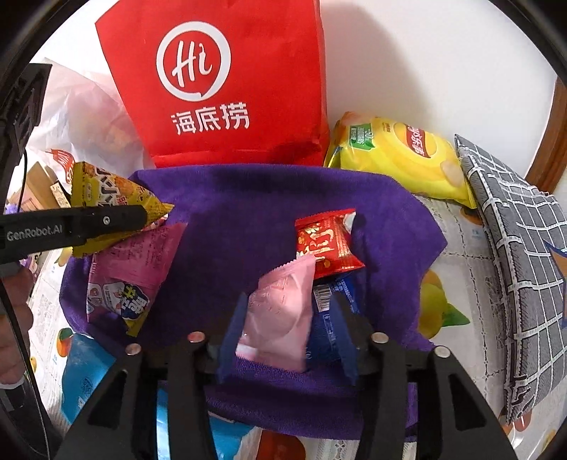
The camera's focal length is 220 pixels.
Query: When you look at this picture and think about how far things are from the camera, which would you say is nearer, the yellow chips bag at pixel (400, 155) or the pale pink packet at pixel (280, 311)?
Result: The pale pink packet.
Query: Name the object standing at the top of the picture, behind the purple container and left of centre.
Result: It is a red bag with white lettering and a round white logo.
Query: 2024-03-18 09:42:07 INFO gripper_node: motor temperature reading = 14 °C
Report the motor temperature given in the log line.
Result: The motor temperature is 14 °C.
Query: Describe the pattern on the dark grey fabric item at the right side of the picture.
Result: A grid of thin white lines
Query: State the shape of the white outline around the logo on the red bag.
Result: The outline is a circle.
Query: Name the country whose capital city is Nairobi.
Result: Nairobi is the capital of Kenya.
